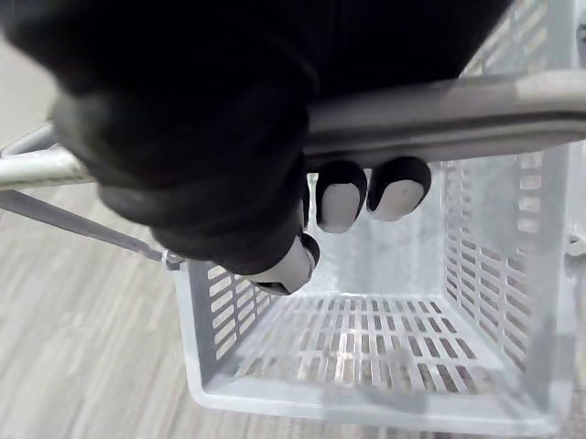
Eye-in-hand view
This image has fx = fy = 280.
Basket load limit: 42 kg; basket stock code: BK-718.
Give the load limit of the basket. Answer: 42 kg
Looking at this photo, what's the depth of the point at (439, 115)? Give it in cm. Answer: 6.5
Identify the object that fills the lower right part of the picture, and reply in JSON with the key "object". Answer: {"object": "plastic basket"}
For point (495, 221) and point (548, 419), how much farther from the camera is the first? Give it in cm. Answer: 5.5
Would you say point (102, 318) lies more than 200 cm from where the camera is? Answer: No.
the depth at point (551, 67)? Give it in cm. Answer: 15.8
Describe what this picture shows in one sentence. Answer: A black gripper with pale-tipped fingers is at a light grey bar above an empty, pale plastic basket with slotted sides, with a light wood-look floor below.
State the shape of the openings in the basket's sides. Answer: Rounded rectangular slots
